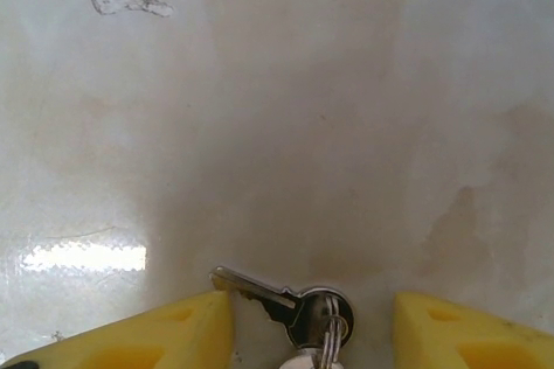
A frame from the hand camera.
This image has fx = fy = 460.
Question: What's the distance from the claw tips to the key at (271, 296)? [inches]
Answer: approx 0.4in

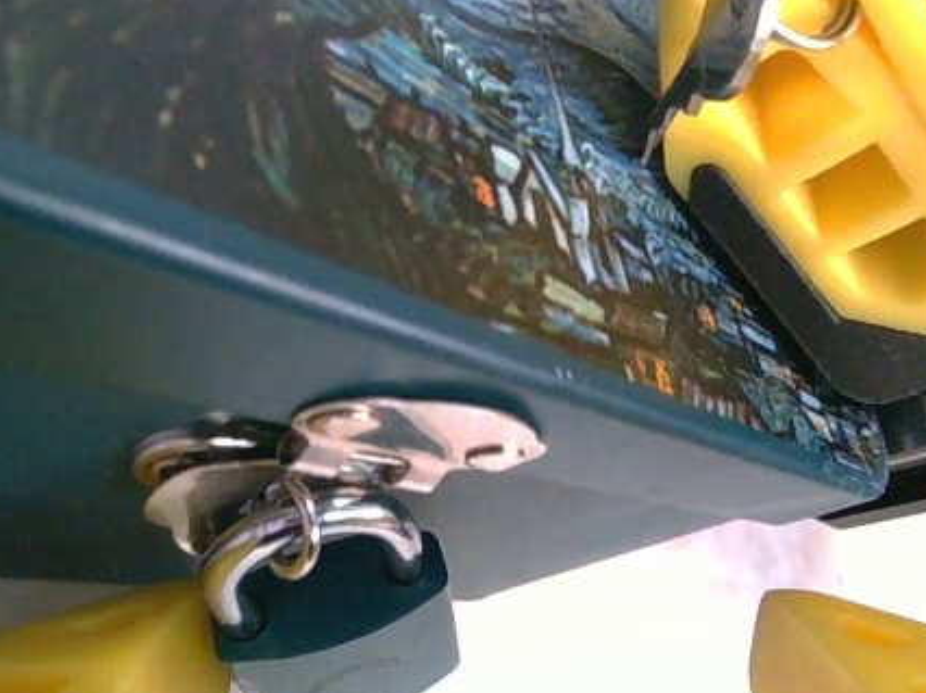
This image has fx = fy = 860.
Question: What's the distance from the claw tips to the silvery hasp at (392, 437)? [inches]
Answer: approx 1.6in

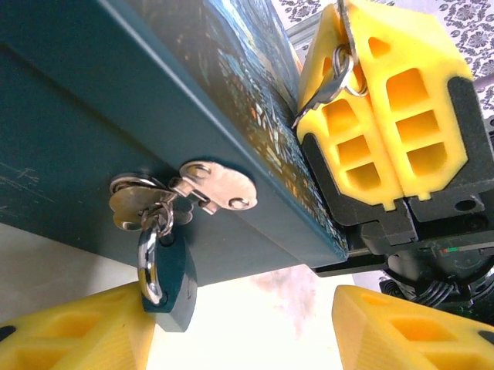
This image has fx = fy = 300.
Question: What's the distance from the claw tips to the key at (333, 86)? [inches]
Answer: approx 2.7in

